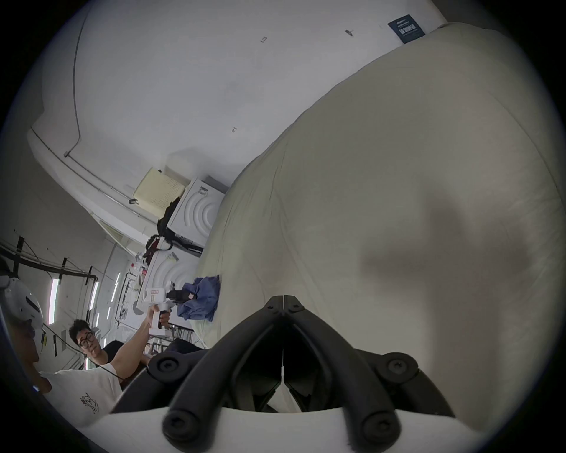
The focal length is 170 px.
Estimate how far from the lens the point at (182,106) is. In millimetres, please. That's 885 mm.
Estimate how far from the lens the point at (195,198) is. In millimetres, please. That's 1317 mm.
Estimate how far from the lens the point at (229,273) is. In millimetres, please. That's 525 mm.
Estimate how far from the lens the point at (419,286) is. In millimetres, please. That's 127 mm.
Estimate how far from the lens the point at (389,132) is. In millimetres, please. That's 236 mm.
